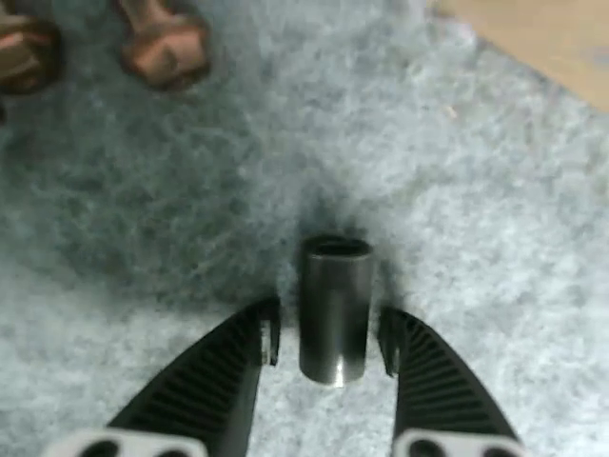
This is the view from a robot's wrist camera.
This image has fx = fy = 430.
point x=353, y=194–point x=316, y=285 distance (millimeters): 25
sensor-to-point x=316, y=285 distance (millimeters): 107
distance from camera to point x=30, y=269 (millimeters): 113
